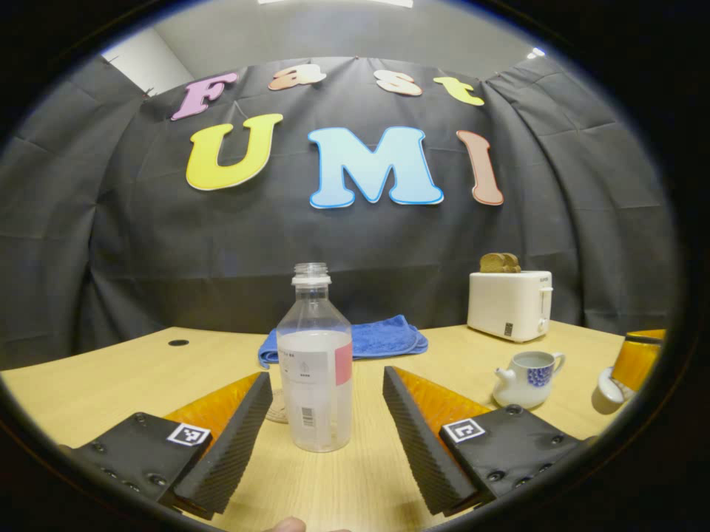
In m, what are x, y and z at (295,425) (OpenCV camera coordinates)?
(-0.050, 0.173, 0.172)

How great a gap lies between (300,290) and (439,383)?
0.984ft

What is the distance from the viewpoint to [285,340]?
0.171 metres

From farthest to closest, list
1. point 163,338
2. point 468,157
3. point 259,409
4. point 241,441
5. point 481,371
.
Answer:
1. point 468,157
2. point 163,338
3. point 481,371
4. point 259,409
5. point 241,441

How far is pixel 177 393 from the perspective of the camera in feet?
0.797

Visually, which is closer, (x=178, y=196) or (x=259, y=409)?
(x=259, y=409)

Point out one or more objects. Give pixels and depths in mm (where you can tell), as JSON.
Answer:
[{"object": "wooden table", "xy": [142, 369], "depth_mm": 286}, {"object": "white toaster", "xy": [509, 303], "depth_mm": 466}, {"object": "white teapot", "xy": [526, 377]}, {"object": "clear uncapped water bottle", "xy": [315, 369]}, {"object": "woven coaster", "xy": [276, 411], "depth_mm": 246}, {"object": "folded blue towel", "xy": [356, 340]}]

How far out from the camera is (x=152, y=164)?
579mm

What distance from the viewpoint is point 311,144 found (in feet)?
2.109

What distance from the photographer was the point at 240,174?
2.034 ft

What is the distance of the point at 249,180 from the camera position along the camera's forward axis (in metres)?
0.621

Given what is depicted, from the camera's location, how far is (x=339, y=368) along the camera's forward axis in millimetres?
173

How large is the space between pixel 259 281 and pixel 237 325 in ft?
0.586

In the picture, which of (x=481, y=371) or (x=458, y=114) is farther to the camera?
(x=458, y=114)

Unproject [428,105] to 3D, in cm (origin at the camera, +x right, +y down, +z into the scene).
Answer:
(32.4, -71.5, 69.8)

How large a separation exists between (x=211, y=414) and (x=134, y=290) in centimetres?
87.5

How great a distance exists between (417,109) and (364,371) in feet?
3.158

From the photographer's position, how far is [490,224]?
2.292 ft
